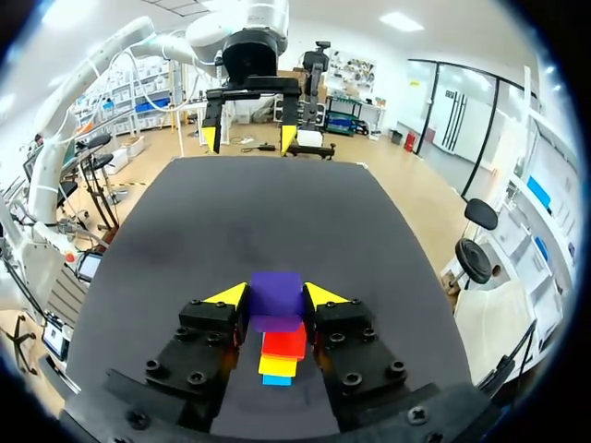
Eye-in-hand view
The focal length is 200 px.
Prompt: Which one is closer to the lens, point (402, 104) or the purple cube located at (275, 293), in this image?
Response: The purple cube located at (275, 293) is nearer.

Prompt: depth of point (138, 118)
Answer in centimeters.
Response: Estimated at 322.9 cm.

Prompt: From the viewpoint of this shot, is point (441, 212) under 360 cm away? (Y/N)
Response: Y

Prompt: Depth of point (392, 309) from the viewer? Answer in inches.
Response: I'd estimate 9.9 in.

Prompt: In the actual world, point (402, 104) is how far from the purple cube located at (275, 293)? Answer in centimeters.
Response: Approximately 521.9 cm.

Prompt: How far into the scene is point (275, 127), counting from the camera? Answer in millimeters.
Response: 3486 mm, roughly.

